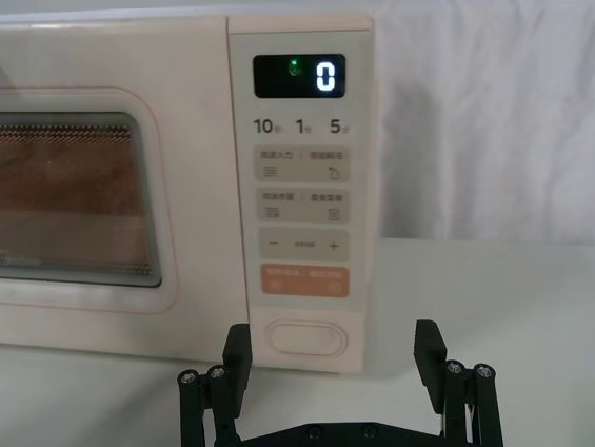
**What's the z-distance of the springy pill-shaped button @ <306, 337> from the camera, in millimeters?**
Approximately 295 mm

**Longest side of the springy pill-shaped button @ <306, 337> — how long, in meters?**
Approximately 0.057 m

